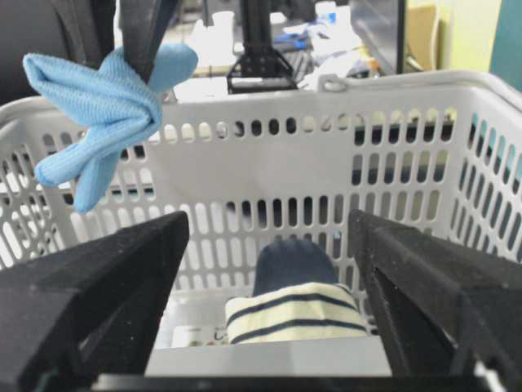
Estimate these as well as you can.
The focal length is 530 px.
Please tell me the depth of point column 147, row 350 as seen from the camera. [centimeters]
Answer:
12.1 cm
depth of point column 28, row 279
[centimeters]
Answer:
8.9 cm
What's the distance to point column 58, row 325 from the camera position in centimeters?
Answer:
7.8 cm
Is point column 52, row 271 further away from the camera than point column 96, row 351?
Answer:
No
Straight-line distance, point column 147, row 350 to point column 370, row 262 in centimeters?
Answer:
5.8 cm
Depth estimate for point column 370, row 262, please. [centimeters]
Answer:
13.2 cm
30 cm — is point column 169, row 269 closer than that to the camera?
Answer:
Yes
